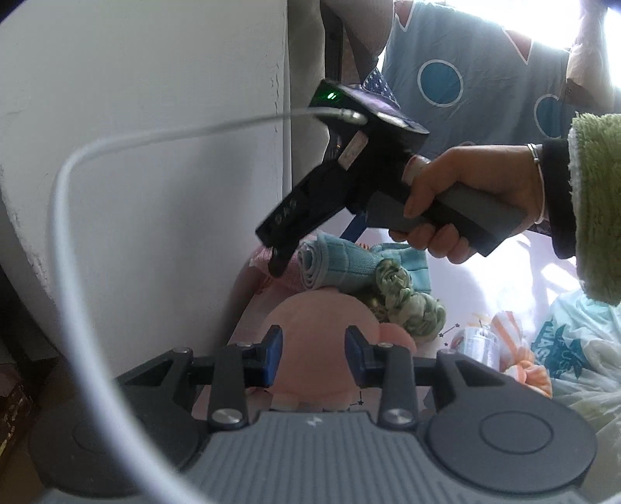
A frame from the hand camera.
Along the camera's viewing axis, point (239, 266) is 29.1 centimeters out.
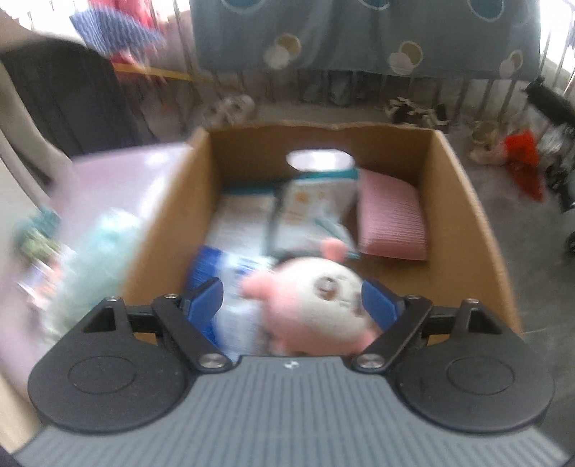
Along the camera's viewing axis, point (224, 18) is 89.6 centimeters out.
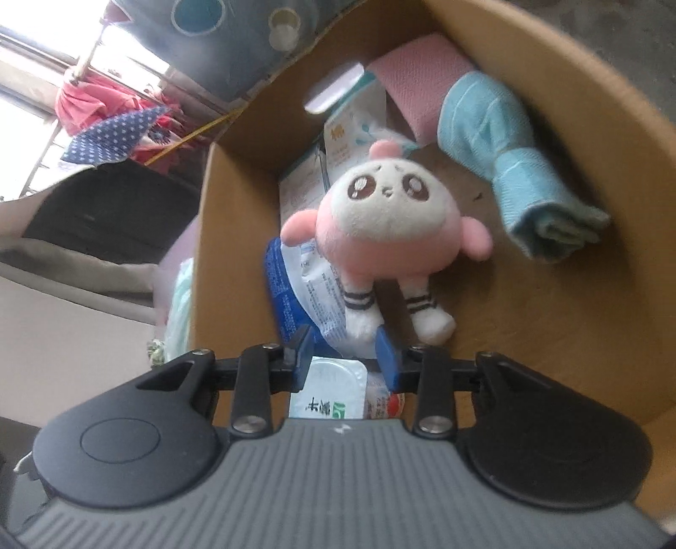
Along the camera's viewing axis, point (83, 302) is 54.9 centimeters out.
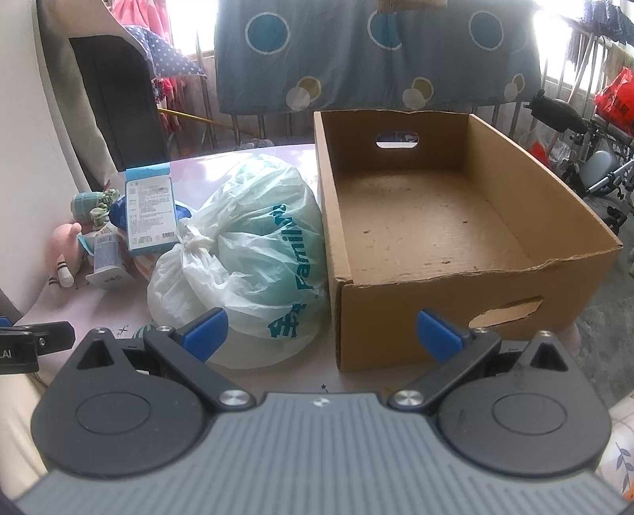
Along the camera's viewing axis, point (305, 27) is 105.1 centimeters out.
